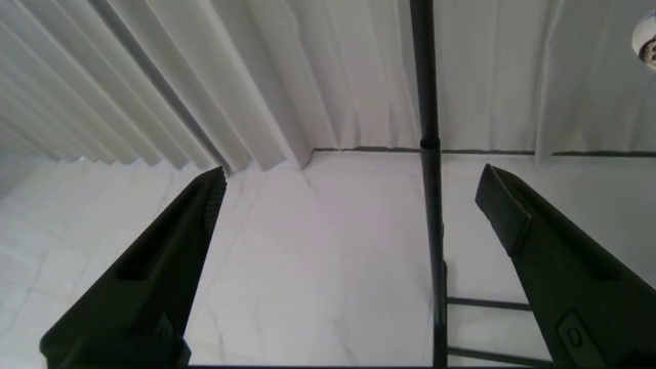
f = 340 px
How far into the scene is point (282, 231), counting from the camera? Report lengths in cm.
134.5 centimeters.
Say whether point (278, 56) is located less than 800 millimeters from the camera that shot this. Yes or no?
No.
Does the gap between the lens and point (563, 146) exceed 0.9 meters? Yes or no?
Yes.
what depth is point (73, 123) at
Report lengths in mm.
1767 millimeters.
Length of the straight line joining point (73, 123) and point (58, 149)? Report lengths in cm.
45.3 centimeters.
